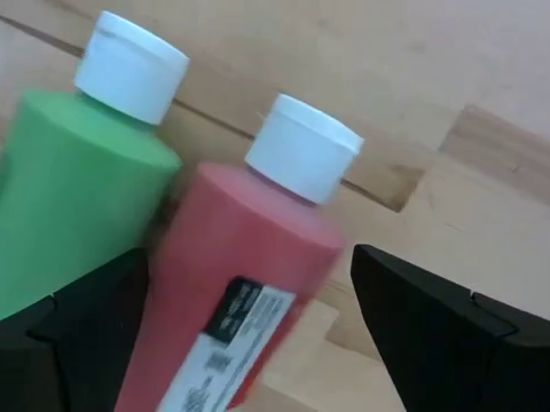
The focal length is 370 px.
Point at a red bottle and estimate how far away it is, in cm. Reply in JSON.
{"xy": [246, 255], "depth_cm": 9.4}
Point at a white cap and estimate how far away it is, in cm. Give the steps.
Location: (132, 68)
Endpoints: (87, 47), (174, 91)
Size in pixels = √((174 − 87)² + (91 − 47)²) = 97 px
Physical size ≈ 2.6 cm
Distance from the camera = focal length × physical size ÷ size in pixels = 370 × 2.6 ÷ 97 = 9.9 cm
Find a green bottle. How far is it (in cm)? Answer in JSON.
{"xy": [86, 167], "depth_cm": 9.6}
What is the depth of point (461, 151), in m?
0.129
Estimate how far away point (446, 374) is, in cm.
7.3
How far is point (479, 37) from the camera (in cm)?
12.1
